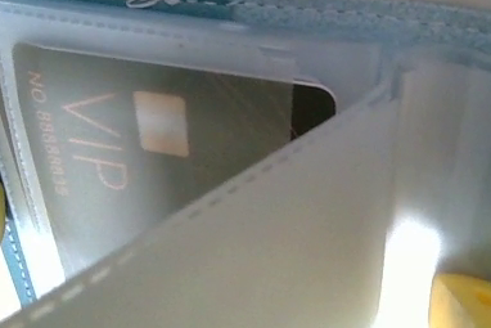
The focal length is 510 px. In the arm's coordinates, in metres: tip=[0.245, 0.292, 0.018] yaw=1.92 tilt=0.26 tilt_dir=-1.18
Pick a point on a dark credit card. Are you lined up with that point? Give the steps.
Dark credit card: at (133, 139)
Going straight down, the gripper lands at: (312, 298)
Offset right in the picture ~ -0.035 m
Offset up in the picture ~ 0.026 m
Picture right, in the arm's axes = (cos(yaw), sin(yaw)) = (cos(1.92), sin(1.92)) = (-0.342, 0.940)
Picture up, in the arm's axes = (-sin(yaw), cos(yaw)) = (-0.940, -0.342)
Move = offset right * picture right + offset up * picture up = -0.035 * (-0.342, 0.940) + 0.026 * (-0.940, -0.342) = (-0.012, -0.042) m
Target = tip + move = (0.245, 0.292) + (-0.012, -0.042) = (0.233, 0.250) m
Length of the move = sqrt((-0.012)**2 + (-0.042)**2) = 0.044 m
Lined up (within 0.02 m)? 0.044 >= 0.02, so no
